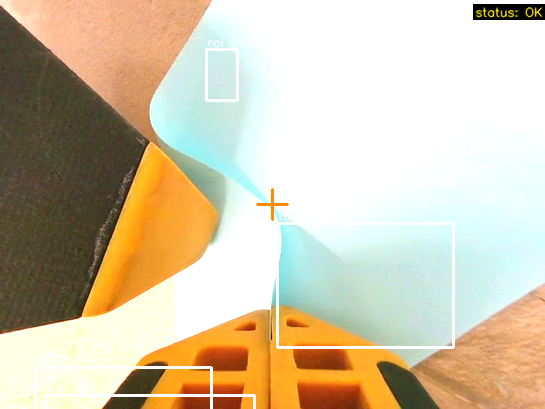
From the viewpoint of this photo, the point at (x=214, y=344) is 72mm away.
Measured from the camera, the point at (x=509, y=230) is 69mm away.
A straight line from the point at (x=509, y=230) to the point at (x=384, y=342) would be 38mm long.
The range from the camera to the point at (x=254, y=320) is 83mm.
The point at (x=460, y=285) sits 74mm from the camera.
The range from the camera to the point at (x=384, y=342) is 82mm.
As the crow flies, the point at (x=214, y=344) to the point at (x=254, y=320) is 14mm.
